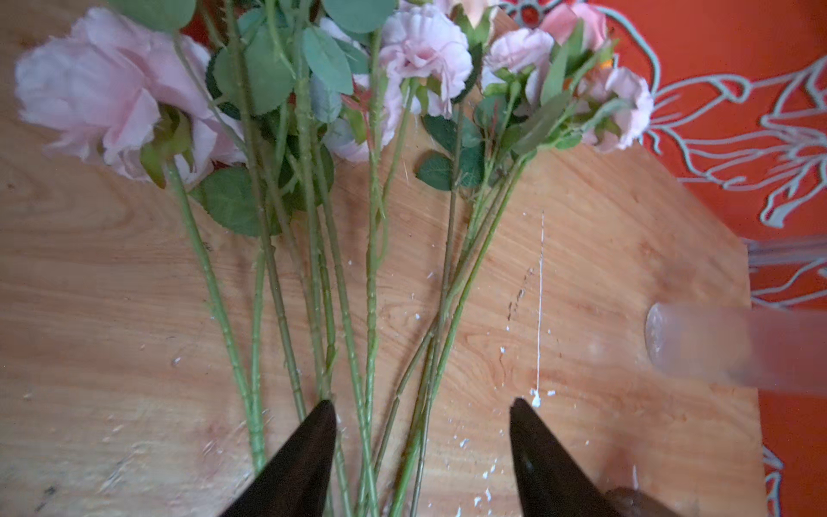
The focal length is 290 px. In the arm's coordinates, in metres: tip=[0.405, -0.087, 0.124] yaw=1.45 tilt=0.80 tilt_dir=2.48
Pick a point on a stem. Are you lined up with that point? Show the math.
Stem: at (256, 428)
Where the gripper would land if lowered vertically: (337, 363)
Error right in the picture ~ -0.044 m
Error up in the picture ~ -0.026 m
Picture right, in the arm's axes = (cos(yaw), sin(yaw)) = (cos(1.45), sin(1.45)) = (0.121, 0.993)
Picture up, in the arm's axes = (-sin(yaw), cos(yaw)) = (-0.993, 0.121)
Move = error right * picture right + error up * picture up = -0.044 * (0.121, 0.993) + (-0.026) * (-0.993, 0.121) = (0.020, -0.047) m
Target = tip + move = (0.405, -0.087) + (0.020, -0.047) = (0.425, -0.134) m
Length of the move = sqrt(0.020**2 + (-0.047)**2) = 0.051 m
Lined up (within 0.02 m)? 0.051 >= 0.02, so no
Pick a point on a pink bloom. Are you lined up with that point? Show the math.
Pink bloom: at (558, 24)
Where the gripper would land if lowered vertically: (337, 363)
Error right in the picture ~ 0.171 m
Error up in the picture ~ 0.271 m
Picture right, in the arm's axes = (cos(yaw), sin(yaw)) = (cos(1.45), sin(1.45)) = (0.121, 0.993)
Picture up, in the arm's axes = (-sin(yaw), cos(yaw)) = (-0.993, 0.121)
Move = error right * picture right + error up * picture up = 0.171 * (0.121, 0.993) + 0.271 * (-0.993, 0.121) = (-0.248, 0.203) m
Target = tip + move = (0.405, -0.087) + (-0.248, 0.203) = (0.157, 0.116) m
Length of the move = sqrt((-0.248)**2 + 0.203**2) = 0.320 m
Lined up (within 0.02 m)? 0.320 >= 0.02, so no
